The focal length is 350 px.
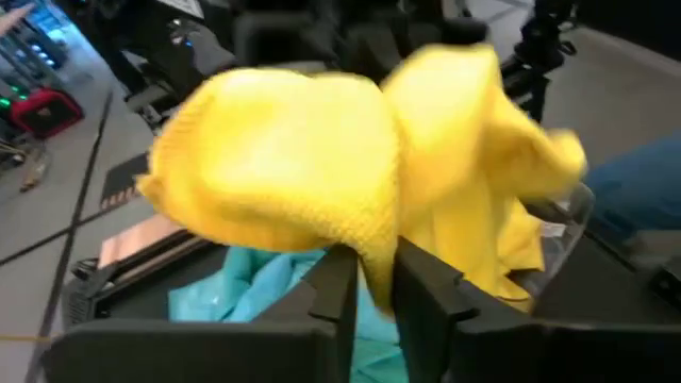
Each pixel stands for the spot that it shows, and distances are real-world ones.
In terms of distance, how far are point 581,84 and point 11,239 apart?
3.769 metres

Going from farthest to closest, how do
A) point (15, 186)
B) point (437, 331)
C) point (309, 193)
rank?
point (15, 186)
point (309, 193)
point (437, 331)

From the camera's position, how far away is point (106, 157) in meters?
2.801

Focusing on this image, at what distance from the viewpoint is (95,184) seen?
8.423ft

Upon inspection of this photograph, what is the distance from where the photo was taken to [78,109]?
11.583 ft

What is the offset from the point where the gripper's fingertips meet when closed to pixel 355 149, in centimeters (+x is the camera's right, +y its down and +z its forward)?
(-0.6, -3.4, 0.1)

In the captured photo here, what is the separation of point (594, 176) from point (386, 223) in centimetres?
96.8

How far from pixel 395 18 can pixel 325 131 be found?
0.145 m

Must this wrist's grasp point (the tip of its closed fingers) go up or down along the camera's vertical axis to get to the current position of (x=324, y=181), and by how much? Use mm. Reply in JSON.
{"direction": "up", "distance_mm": 23}

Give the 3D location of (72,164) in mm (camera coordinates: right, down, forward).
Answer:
(-2300, -259, 2898)

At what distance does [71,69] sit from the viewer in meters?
4.410

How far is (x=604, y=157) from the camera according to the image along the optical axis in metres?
1.503

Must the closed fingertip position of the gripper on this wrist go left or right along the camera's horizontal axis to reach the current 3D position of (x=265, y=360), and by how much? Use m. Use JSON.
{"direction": "left", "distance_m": 0.018}

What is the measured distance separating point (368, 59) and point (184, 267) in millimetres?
550

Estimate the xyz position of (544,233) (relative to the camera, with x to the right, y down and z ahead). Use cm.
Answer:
(26.7, 5.1, 45.4)

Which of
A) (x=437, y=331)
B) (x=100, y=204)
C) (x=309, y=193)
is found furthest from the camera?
(x=100, y=204)

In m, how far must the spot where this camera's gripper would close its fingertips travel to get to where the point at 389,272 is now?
0.012

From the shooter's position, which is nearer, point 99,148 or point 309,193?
point 309,193

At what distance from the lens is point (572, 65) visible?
6.432 ft

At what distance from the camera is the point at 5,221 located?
2.569m

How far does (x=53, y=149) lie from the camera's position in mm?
3225

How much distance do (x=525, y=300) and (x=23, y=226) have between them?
3261mm

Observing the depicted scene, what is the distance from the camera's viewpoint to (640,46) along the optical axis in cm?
188.8

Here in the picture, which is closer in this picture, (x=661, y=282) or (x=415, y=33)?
(x=415, y=33)

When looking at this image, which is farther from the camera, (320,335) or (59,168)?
(59,168)

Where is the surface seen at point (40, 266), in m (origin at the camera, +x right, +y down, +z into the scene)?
(-1.860, 0.441, 2.096)

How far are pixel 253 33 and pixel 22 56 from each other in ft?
16.755
